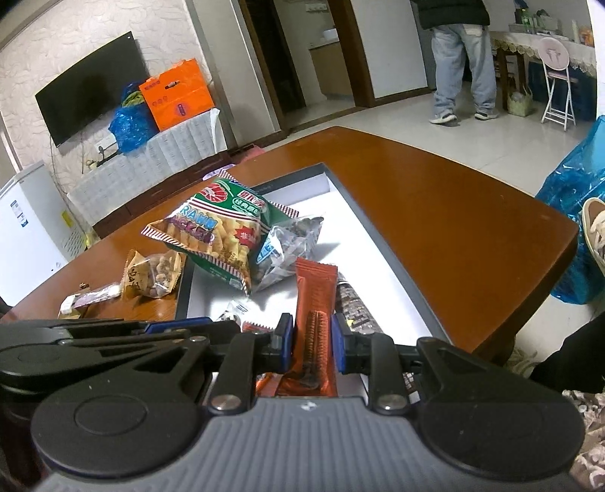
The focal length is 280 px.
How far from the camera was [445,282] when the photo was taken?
0.225 m

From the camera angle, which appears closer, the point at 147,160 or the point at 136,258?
the point at 136,258

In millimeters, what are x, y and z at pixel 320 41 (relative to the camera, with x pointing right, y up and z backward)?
(190, 2790, -2950)

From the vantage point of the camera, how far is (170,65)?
174.2 cm

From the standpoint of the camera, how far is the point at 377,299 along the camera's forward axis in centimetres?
21.6

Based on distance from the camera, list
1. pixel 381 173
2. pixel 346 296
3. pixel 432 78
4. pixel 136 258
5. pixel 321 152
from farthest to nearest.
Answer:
pixel 432 78, pixel 321 152, pixel 381 173, pixel 136 258, pixel 346 296

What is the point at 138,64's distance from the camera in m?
1.585

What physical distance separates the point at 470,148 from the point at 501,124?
0.704 metres

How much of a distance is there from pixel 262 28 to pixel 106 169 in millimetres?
2843

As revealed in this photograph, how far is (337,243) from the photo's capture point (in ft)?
0.931

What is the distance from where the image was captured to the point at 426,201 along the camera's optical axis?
0.323 meters

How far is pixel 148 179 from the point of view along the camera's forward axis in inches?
69.29

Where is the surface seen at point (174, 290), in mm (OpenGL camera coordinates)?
(-157, -44, -307)

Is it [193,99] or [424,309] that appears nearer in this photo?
[424,309]

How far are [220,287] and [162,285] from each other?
0.082 meters

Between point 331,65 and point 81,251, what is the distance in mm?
3480

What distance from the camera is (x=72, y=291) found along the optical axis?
408 millimetres

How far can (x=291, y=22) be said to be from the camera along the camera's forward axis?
2.935 m

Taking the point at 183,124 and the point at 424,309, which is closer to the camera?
the point at 424,309

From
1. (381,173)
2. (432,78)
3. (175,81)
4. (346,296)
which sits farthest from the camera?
(432,78)

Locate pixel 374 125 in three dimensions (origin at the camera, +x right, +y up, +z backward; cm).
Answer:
(57.9, 108.0, -216.8)

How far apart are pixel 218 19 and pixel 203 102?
35.79 inches

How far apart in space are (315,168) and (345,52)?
2.978 m
